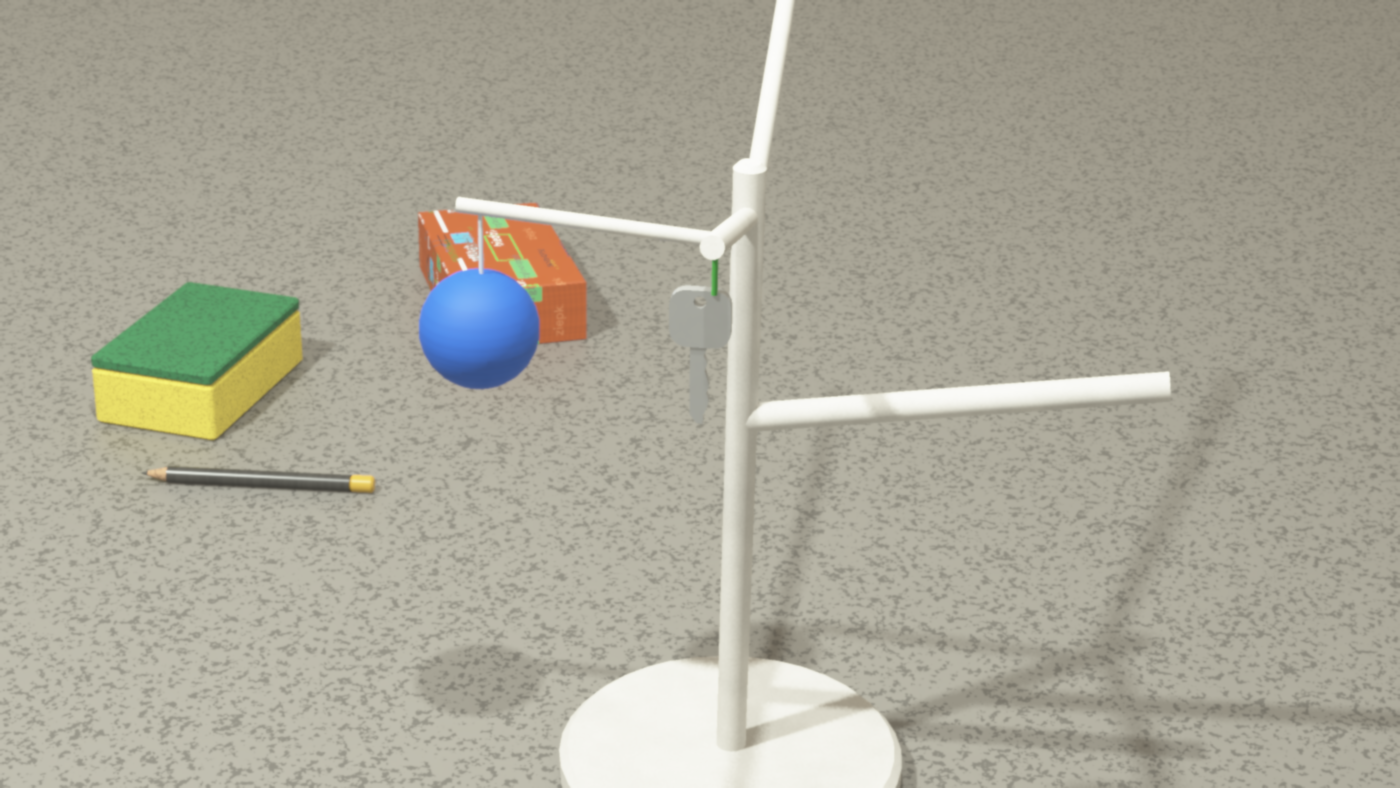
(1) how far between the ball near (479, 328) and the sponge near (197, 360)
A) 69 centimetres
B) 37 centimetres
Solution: B
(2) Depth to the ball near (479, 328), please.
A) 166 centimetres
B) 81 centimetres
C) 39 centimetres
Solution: B
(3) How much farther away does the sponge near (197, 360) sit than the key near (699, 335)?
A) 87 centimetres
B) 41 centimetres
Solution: B
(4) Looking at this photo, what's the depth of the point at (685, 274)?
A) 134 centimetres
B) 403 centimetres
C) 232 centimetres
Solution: A
